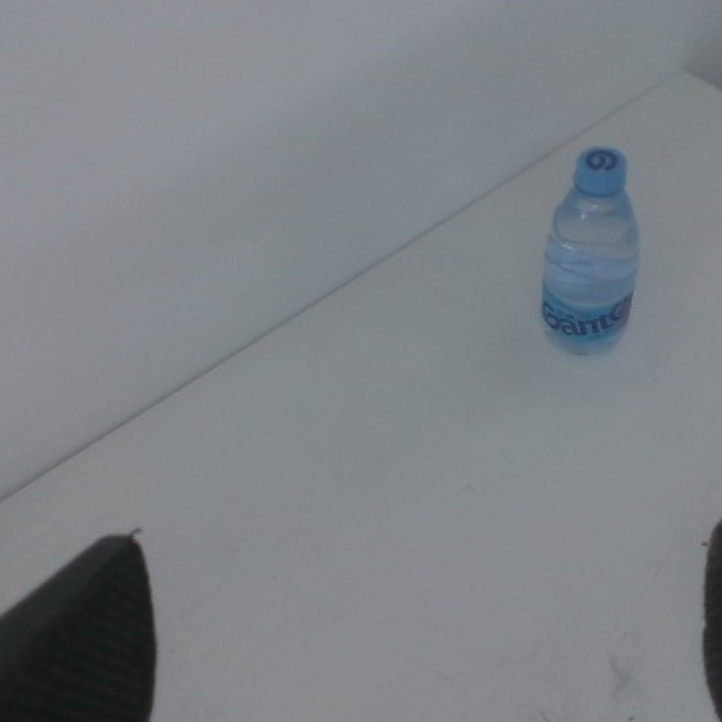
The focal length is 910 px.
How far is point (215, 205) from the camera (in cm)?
63.0
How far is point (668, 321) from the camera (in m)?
0.703
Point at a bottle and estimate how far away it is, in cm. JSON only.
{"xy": [592, 243], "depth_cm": 60.0}
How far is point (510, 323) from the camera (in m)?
0.723
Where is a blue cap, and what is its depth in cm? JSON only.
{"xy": [602, 163], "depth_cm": 58.1}
